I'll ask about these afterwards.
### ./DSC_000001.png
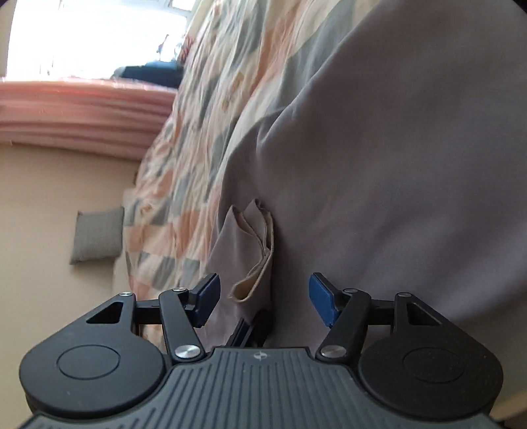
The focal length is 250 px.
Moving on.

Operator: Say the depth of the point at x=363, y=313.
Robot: 3.0 in
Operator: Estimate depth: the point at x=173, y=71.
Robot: 74.5 in
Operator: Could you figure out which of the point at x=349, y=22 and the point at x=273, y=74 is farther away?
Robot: the point at x=273, y=74
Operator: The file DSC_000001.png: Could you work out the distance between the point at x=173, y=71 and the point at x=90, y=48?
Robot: 43.7 in
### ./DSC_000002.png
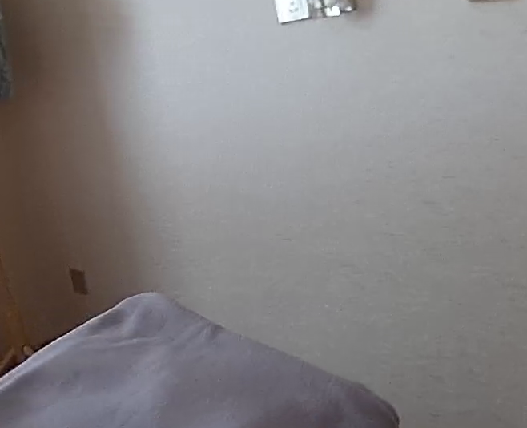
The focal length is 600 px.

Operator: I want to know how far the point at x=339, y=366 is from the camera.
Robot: 51.9 in
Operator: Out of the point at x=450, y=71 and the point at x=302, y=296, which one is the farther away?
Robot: the point at x=302, y=296
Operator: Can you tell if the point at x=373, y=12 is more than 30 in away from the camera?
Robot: yes
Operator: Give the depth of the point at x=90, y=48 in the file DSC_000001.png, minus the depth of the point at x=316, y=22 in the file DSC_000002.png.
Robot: 18.1 in
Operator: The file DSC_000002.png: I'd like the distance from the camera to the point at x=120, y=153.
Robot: 63.4 in
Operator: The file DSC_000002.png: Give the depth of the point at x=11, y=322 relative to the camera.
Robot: 81.9 in
